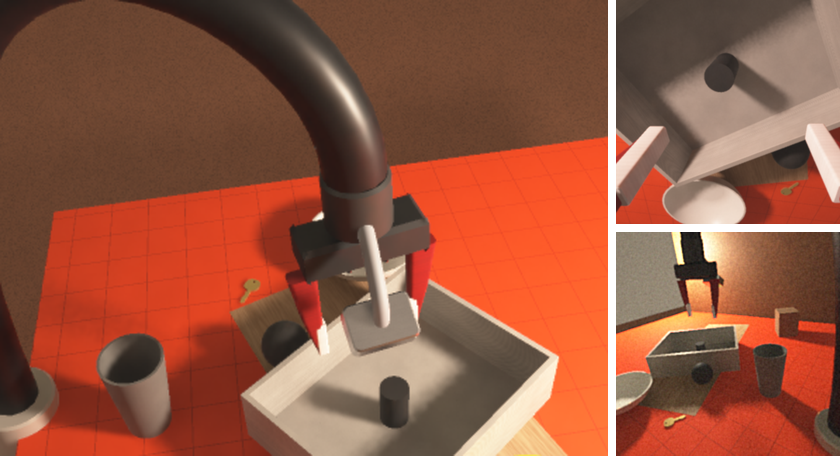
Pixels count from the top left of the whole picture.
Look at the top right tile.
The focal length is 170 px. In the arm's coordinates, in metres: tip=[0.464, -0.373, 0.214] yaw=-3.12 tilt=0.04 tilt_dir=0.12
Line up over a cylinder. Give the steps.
Cylinder: at (722, 72)
Going straight down, the gripper lands at: (748, 67)
Gap right in the image ≈ -0.024 m
Gap up in the image ≈ 0.009 m, ignoring height (the point only appears below the landing spot because of the viewpoint)
Image right, in the arm's axes = (cos(yaw), sin(yaw)) = (cos(-3.12), sin(-3.12)) = (-1.000, -0.022)
Image up, in the arm's axes = (-sin(yaw), cos(yaw)) = (0.022, -1.000)
Move = gap right × image right + gap up × image up = -0.024 × (-1.000, -0.022) + 0.009 × (0.022, -1.000) = (0.024, -0.008) m
New position = tip + move = (0.464, -0.373) + (0.024, -0.008) = (0.488, -0.381) m
Length of the move = √(0.024² + (-0.008)²) = 0.025 m
Lined up already (within 0.02 m)? 0.025 ≥ 0.02, so no
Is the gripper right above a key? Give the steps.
Key: at (788, 189)
Going straight down, the gripper lands at: (748, 67)
Gap right in the image ≈ 0.073 m
Gap up in the image ≈ -0.244 m
Image right, in the arm's axes = (cos(yaw), sin(yaw)) = (cos(-3.12), sin(-3.12)) = (-1.000, -0.022)
Image up, in the arm's axes = (-sin(yaw), cos(yaw)) = (0.022, -1.000)
Move = gap right × image right + gap up × image up = 0.073 × (-1.000, -0.022) + (-0.244) × (0.022, -1.000) = (-0.078, 0.242) m
New position = tip + move = (0.464, -0.373) + (-0.078, 0.242) = (0.386, -0.131) m
Length of the move = √((-0.078)² + 0.242²) = 0.254 m
Lined up (within 0.02 m)? 0.254 ≥ 0.02, so no
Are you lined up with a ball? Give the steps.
Ball: at (792, 155)
Going straight down, the gripper lands at: (748, 67)
Gap right in the image ≈ 0.059 m
Gap up in the image ≈ -0.103 m
Image right, in the arm's axes = (cos(yaw), sin(yaw)) = (cos(-3.12), sin(-3.12)) = (-1.000, -0.022)
Image up, in the arm's axes = (-sin(yaw), cos(yaw)) = (0.022, -1.000)
Move = gap right × image right + gap up × image up = 0.059 × (-1.000, -0.022) + (-0.103) × (0.022, -1.000) = (-0.061, 0.102) m
New position = tip + move = (0.464, -0.373) + (-0.061, 0.102) = (0.403, -0.271) m
Length of the move = √((-0.061)² + 0.102²) = 0.119 m
Lined up (within 0.02 m)? 0.119 ≥ 0.02, so no
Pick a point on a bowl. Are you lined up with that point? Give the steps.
Bowl: at (705, 203)
Going straight down, the gripper lands at: (748, 67)
Gap right in the image ≈ -0.098 m
Gap up in the image ≈ -0.291 m
Image right, in the arm's axes = (cos(yaw), sin(yaw)) = (cos(-3.12), sin(-3.12)) = (-1.000, -0.022)
Image up, in the arm's axes = (-sin(yaw), cos(yaw)) = (0.022, -1.000)
Move = gap right × image right + gap up × image up = -0.098 × (-1.000, -0.022) + (-0.291) × (0.022, -1.000) = (0.092, 0.293) m
New position = tip + move = (0.464, -0.373) + (0.092, 0.293) = (0.556, -0.080) m
Length of the move = √(0.092² + 0.293²) = 0.307 m
Lined up (within 0.02 m)? 0.307 ≥ 0.02, so no
